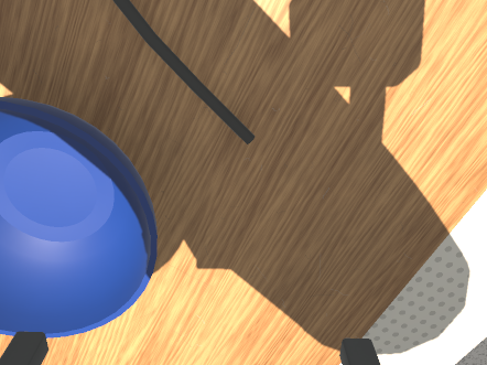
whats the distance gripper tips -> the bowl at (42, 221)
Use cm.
Approx. 13.9 cm.
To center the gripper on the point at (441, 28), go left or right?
Right.
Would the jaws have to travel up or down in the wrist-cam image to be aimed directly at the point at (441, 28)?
Up.
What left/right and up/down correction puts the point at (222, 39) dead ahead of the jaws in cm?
Right: 0.5 cm, up: 7.1 cm.
